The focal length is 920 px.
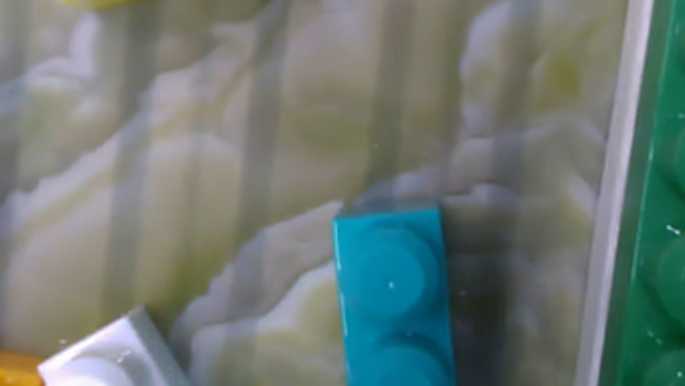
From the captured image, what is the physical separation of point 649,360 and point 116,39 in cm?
18.7

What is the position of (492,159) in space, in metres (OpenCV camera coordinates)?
(0.049, -0.011, 0.293)

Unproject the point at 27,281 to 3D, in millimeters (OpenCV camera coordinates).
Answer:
(-100, 28, 304)

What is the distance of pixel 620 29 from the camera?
288mm

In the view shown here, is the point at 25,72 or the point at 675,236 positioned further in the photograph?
the point at 25,72

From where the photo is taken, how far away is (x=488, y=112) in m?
0.292

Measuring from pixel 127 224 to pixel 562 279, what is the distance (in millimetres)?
142

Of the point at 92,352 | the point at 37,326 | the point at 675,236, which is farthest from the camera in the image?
the point at 37,326

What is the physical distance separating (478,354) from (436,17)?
110mm

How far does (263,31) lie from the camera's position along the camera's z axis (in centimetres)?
29.3

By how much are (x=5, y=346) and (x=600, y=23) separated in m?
0.217

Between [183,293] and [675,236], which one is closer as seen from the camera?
[675,236]

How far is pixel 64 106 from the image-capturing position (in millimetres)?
299

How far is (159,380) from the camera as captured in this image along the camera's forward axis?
0.285 m

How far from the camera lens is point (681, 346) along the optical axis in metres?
0.237

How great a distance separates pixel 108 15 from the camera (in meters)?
0.295

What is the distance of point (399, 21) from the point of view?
291mm

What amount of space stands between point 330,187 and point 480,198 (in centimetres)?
4.9

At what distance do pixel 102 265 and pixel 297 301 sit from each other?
0.063 m

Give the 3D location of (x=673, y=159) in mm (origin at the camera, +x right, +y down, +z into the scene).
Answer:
(86, -9, 233)

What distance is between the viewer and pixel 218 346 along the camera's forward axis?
0.995 ft

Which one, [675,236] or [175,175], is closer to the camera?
[675,236]

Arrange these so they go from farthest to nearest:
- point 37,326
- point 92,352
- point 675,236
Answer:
point 37,326
point 92,352
point 675,236
